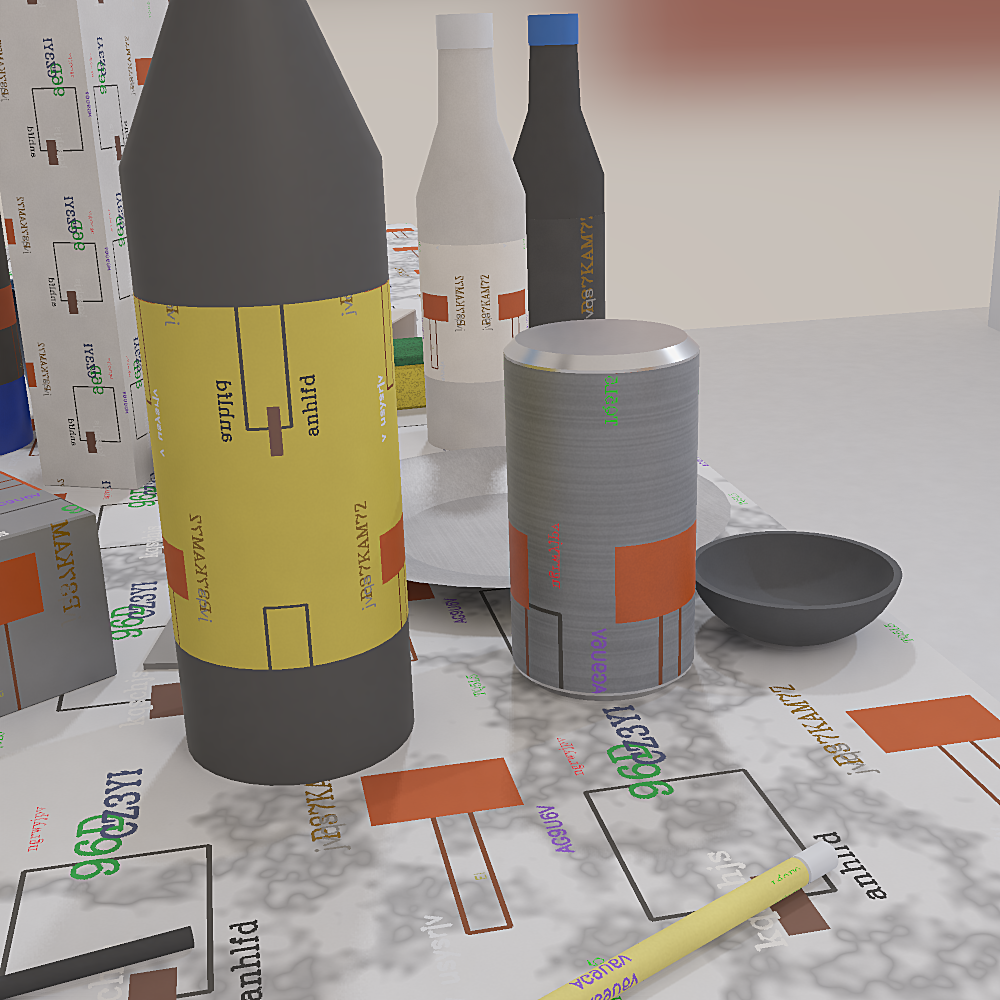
Which would the camera see as farther away: the bottle at pixel (560, 182) or the can at pixel (602, 505)?

The bottle, by depth.

Say whether the spot at (974, 618) sits closer to the lens than the bowl at pixel (796, 582) does. True or false?

false

i need the depth for the spot at (453, 82)

70 cm or so.

From the camera, how far is the spot at (900, 498)?

I'd say 340 cm.

Range to the spot at (676, 549)?

I'd say 45 cm.

